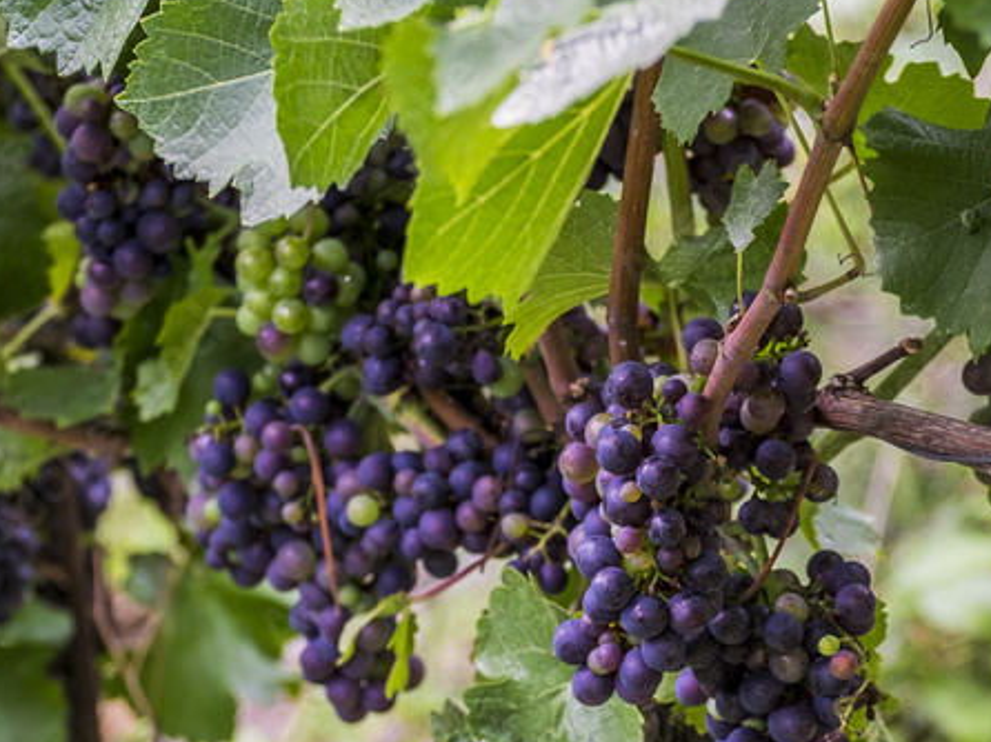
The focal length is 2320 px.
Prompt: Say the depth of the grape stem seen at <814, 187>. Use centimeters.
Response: about 58.0 cm

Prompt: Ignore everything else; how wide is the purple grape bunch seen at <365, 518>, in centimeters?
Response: about 9.6 cm

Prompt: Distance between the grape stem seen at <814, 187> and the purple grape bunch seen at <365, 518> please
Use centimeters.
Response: about 20.3 cm

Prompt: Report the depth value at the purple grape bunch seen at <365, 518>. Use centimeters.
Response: about 71.7 cm

